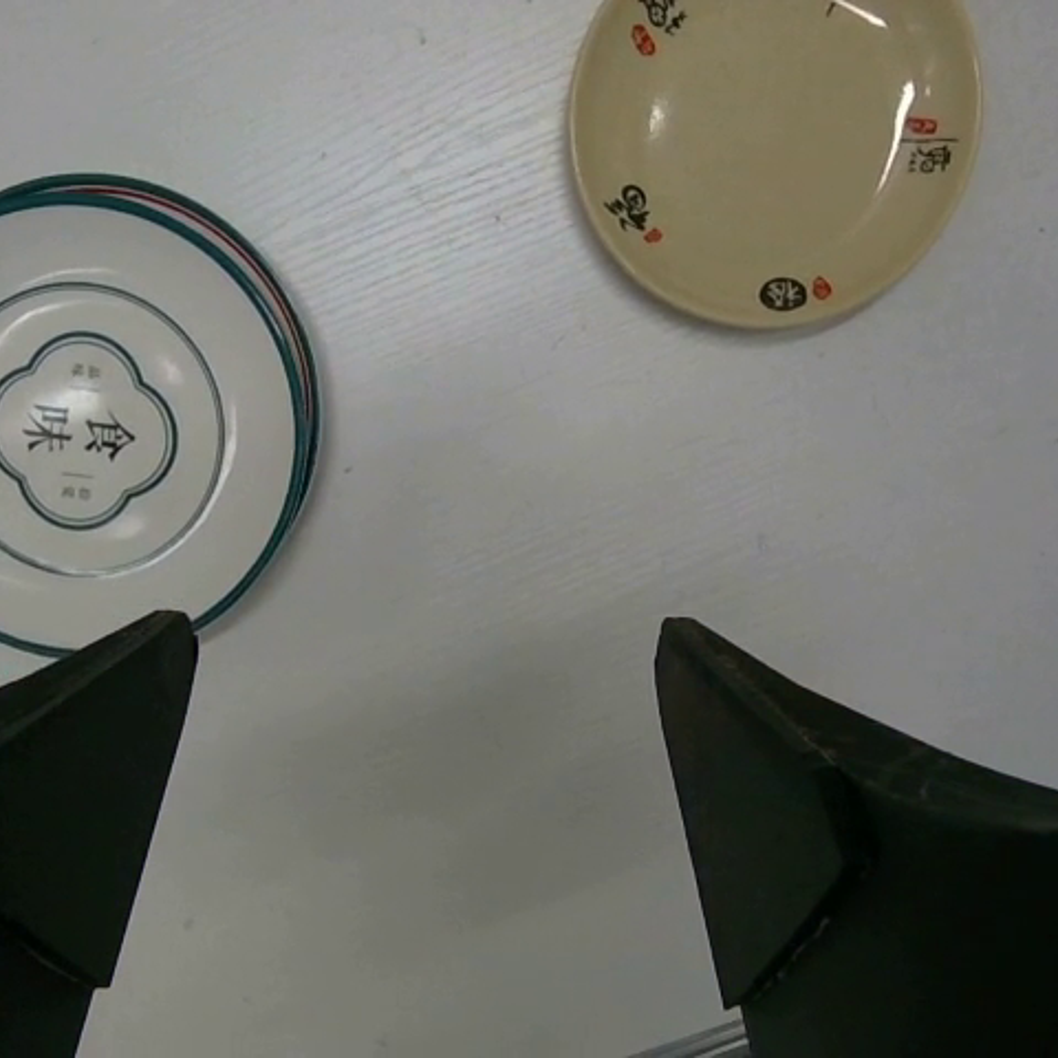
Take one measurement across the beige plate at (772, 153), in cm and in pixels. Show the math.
Physical span ≈ 14.8 cm
Edges: (574, 164), (970, 164)
Apparent span = 970 - 574 = 396 px
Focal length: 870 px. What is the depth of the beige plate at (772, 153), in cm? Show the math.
Distance from the camera = focal length × physical span / apparent span = 870 × 14.8 / 396 = 32.5 cm
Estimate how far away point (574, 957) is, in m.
0.38
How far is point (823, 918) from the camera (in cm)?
8.1
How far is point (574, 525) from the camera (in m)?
0.36
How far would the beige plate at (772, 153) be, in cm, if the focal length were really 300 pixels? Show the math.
Distance from the camera = focal length × physical span / apparent span = 300 × 14.8 / 396 = 11.2 cm
